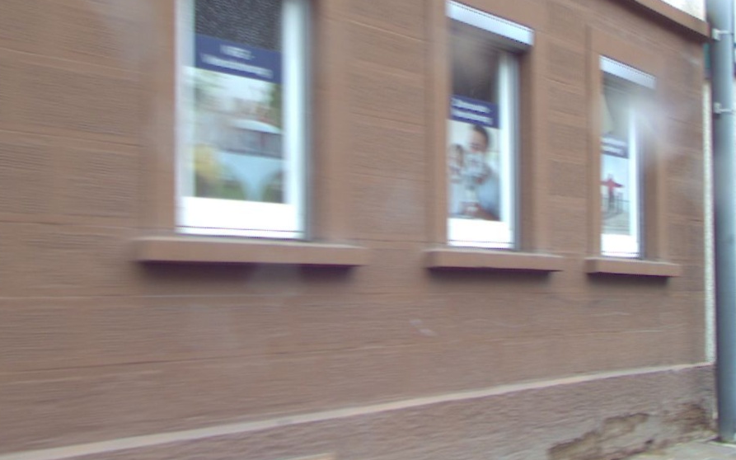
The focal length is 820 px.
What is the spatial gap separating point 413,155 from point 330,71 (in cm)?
75

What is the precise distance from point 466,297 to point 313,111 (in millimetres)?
1487

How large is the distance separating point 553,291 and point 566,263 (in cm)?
22

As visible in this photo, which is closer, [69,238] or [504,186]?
[69,238]

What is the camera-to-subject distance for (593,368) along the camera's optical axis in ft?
19.6

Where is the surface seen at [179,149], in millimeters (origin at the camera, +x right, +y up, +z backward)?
(-849, 346, -3638)

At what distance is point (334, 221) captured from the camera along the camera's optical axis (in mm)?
4242

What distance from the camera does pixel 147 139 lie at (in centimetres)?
354

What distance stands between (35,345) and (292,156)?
1.73 meters

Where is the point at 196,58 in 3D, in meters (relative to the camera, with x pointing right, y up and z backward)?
(-0.83, 0.80, -3.96)

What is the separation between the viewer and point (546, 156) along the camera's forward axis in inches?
222

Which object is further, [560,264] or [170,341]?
[560,264]

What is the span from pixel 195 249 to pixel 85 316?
1.83ft

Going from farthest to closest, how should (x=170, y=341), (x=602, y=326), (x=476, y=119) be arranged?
1. (x=602, y=326)
2. (x=476, y=119)
3. (x=170, y=341)

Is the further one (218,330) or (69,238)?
(218,330)

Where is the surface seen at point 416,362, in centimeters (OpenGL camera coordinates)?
(27, -73, -467)

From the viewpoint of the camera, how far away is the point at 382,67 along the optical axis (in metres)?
4.60

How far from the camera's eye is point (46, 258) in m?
3.18

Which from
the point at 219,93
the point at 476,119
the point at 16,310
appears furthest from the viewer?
the point at 476,119

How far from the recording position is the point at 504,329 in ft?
17.3

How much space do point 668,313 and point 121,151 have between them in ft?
16.4

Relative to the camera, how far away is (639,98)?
6914mm

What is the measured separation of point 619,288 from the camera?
6.32 meters
